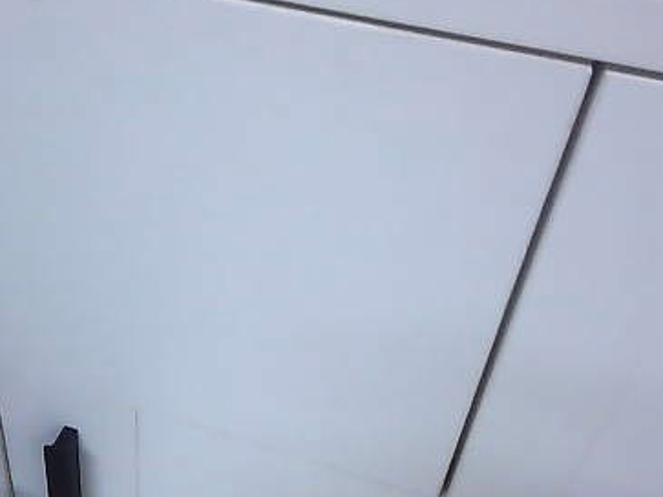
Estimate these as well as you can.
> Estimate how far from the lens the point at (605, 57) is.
21.4 cm
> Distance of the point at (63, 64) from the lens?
24.9 cm
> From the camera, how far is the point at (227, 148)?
25.4 cm
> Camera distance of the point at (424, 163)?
24.3 cm
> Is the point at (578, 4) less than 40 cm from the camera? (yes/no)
yes
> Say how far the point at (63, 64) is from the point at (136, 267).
7.9 cm
